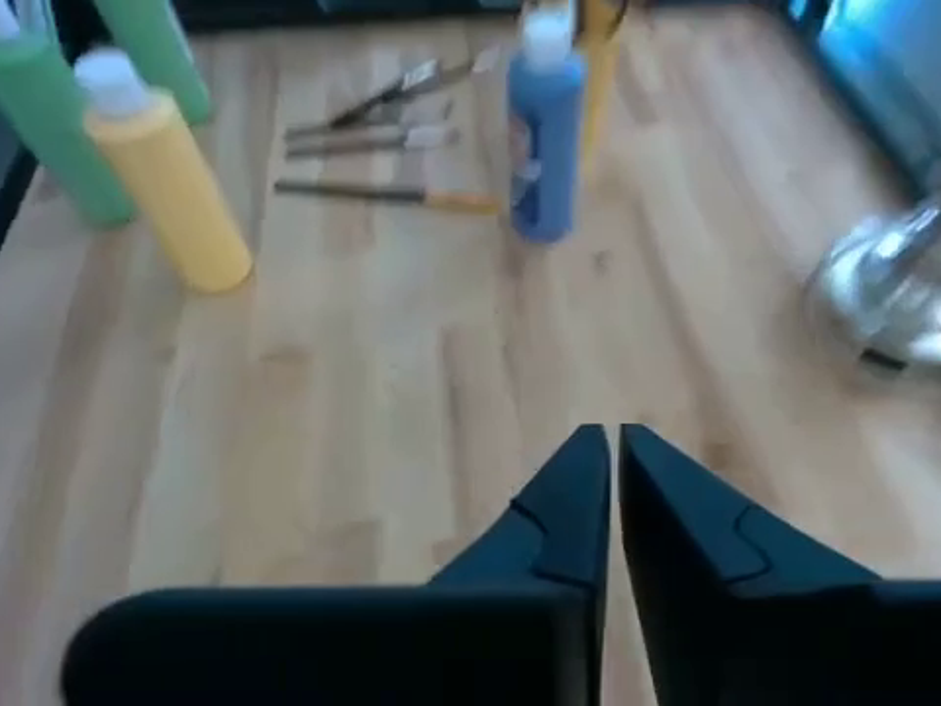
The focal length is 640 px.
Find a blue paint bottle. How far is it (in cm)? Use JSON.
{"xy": [549, 69], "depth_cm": 39.1}
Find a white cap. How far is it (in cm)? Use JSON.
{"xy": [108, 79], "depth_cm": 33.8}
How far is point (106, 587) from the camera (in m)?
0.34
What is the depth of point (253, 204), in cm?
51.1
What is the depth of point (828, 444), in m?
0.41
